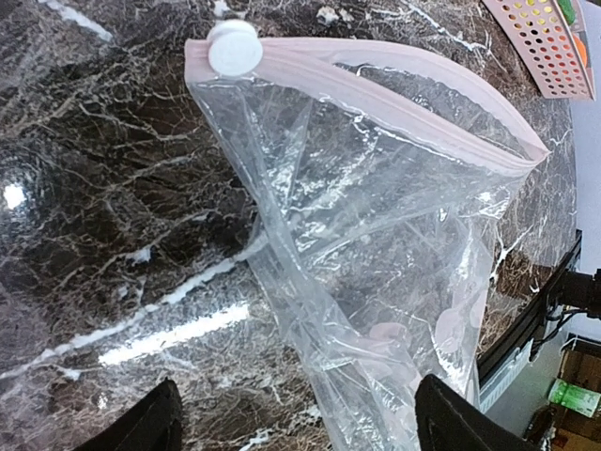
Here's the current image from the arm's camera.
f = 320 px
[request] Is the bag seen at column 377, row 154 on the left or right of the gripper as seen in the photo?
[reply] Right
[request] What's the approach-axis offset to the bag from the fingertips (centimeters)? Round it.
[reply] 12 cm
[request] Where is the pink basket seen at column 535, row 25 vertically relative to where my hand is pointing, in the wrist camera image (centimeters)? Round it.
[reply] Up by 19 cm
[request] How far in front of the end effector tip, along its axis, is the pink basket (centimeters)? Round it.
[reply] 25 cm
[request] Which direction and how far sideways to align the fingertips with the pink basket (centimeters)? Round it.
[reply] Right by 27 cm
[request] From what the wrist cam shows, up or down to be dead-on the bag?
[reply] Up
